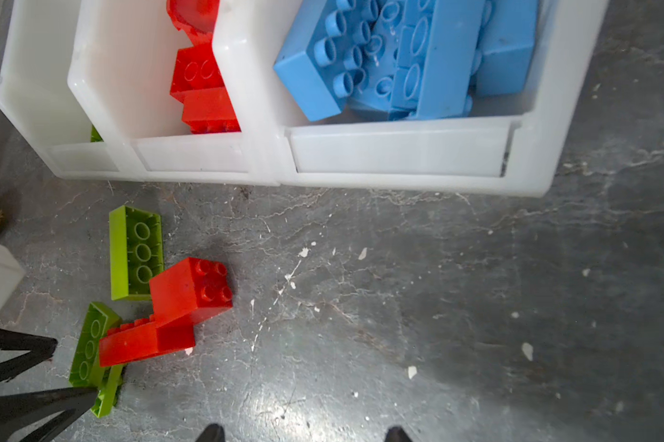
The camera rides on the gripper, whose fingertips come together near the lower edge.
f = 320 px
**Question:** Relative to my gripper, is the green lego at pixel (135,232) on the left or the right? Tell me briefly.
**Answer:** I'd say left.

**Question:** How far must the jaws travel forward to reach the level of the green lego at pixel (135,232)? Use m. Tell me briefly.
**Answer:** 0.156 metres or so.

